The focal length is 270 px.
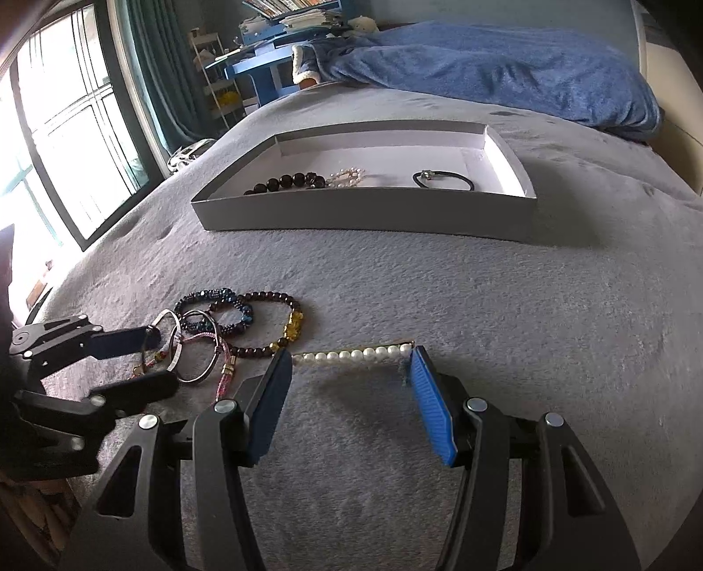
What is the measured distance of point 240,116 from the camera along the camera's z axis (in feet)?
5.701

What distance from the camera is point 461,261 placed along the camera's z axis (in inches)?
6.49

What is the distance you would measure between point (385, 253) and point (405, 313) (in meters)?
0.051

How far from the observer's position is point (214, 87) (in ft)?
4.840

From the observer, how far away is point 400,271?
0.547 feet

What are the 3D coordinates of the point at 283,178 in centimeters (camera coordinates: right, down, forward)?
(-7.2, -11.4, 26.8)

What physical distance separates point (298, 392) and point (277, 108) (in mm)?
722

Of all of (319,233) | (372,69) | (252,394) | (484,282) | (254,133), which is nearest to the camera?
(252,394)

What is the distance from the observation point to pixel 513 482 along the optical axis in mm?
74

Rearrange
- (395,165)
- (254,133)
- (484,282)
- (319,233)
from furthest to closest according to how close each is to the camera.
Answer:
(254,133)
(395,165)
(319,233)
(484,282)

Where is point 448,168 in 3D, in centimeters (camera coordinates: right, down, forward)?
(10.1, -12.2, 25.4)

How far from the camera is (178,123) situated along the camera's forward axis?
1341 mm

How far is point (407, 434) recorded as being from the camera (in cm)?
10.0

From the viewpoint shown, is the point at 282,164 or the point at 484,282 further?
the point at 282,164

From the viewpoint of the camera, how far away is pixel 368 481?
8.8 cm

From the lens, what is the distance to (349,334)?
0.141m

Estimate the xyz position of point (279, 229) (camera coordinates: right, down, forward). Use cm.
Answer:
(-6.1, -4.8, 22.1)

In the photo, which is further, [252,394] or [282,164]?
[282,164]

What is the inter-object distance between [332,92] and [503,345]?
36.00 inches

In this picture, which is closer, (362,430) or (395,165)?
(362,430)

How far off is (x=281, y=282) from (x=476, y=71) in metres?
0.930

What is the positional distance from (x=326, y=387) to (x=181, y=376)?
0.306ft

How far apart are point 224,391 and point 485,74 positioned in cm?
100.7
